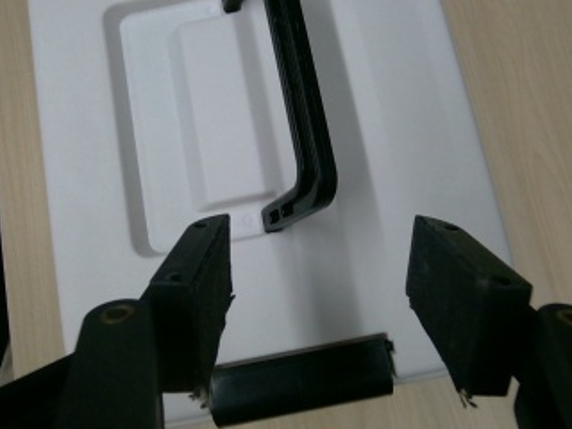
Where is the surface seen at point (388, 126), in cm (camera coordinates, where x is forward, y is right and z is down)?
(15.2, 4.0, -3.5)

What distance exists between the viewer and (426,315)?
0.297ft

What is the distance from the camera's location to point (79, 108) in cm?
16.0

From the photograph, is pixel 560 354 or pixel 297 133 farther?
pixel 297 133

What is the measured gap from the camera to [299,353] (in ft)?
0.467

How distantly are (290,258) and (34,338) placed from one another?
25.0 centimetres

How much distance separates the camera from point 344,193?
150 millimetres

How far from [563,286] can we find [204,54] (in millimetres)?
293

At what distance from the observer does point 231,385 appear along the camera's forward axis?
5.54 inches

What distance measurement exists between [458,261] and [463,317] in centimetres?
1.1

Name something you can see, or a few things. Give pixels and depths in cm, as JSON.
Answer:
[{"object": "handle", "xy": [306, 134], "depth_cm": 11.9}, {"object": "latch", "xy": [306, 383], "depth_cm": 14.0}]

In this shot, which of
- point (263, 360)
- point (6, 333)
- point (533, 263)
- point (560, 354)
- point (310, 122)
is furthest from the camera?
point (6, 333)

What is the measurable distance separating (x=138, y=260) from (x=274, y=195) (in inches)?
2.28

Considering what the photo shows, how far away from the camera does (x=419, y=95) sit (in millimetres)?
153

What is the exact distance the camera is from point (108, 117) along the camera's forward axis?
6.25 inches

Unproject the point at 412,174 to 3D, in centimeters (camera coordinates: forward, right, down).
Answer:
(15.0, 4.8, -1.5)

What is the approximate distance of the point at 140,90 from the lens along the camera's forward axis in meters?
0.163

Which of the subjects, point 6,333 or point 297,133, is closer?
point 297,133
